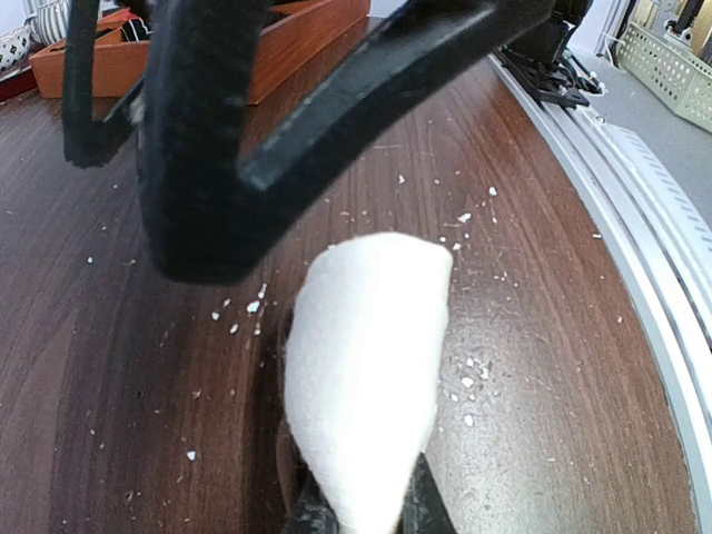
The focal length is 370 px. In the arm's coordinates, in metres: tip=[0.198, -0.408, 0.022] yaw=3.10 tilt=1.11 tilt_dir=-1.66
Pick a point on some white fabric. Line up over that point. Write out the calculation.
White fabric: pixel (364, 345)
Where the gripper would land: (369, 468)
Error right in the image ≈ -0.004 m
Error up in the image ≈ 0.023 m
Image right, in the arm's axes = (cos(yaw), sin(yaw)) = (cos(3.10), sin(3.10)) = (-0.999, 0.042)
Image up, in the arm's axes = (-sin(yaw), cos(yaw)) = (-0.042, -0.999)
Move = error right × image right + error up × image up = -0.004 × (-0.999, 0.042) + 0.023 × (-0.042, -0.999) = (0.003, -0.023) m
Target = tip + move = (0.198, -0.408) + (0.003, -0.023) = (0.201, -0.431) m
Length of the move = √(0.003² + (-0.023)²) = 0.023 m
Lined up already (within 0.02 m)? 0.023 ≥ 0.02, so no
